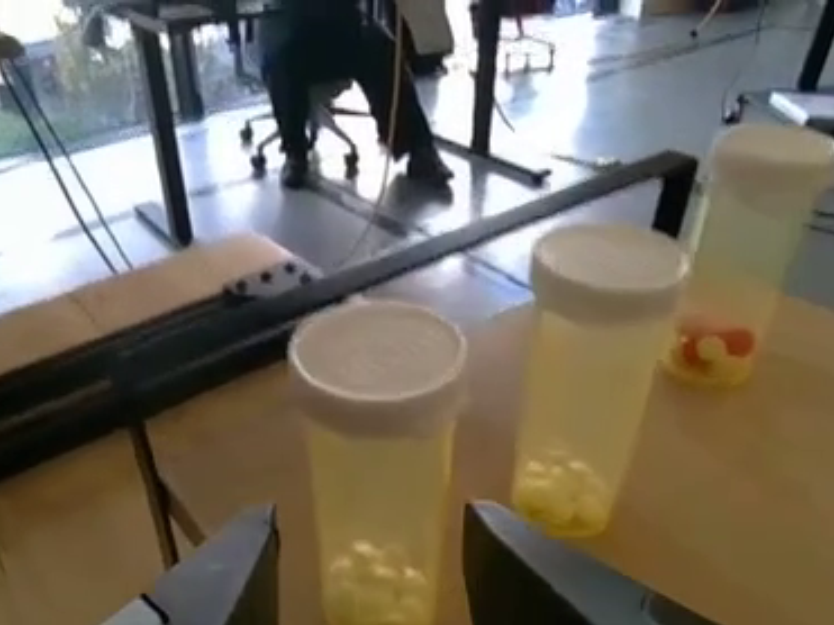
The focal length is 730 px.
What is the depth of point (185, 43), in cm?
324.3
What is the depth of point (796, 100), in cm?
283.5
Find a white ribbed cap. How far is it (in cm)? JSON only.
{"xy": [781, 158], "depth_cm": 15.9}
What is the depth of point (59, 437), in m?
0.411
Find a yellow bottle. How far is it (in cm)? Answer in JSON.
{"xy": [376, 351], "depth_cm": 11.1}
